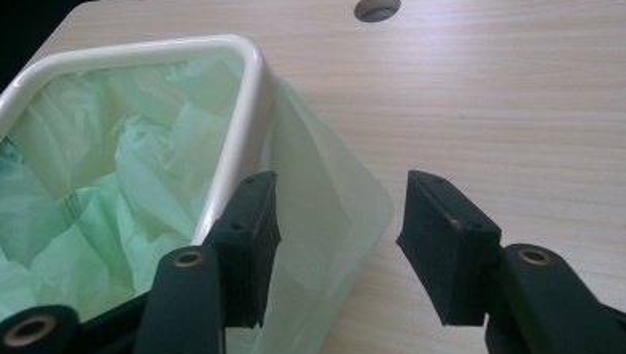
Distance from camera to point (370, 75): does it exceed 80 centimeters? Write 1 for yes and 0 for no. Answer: 0
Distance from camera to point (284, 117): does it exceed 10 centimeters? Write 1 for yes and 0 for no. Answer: 1
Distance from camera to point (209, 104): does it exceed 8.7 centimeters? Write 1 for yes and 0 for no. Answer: 1
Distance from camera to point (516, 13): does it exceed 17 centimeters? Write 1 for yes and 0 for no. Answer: 1
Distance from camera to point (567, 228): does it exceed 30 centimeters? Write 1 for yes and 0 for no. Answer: 0
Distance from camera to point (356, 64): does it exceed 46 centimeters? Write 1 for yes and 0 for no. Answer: 0
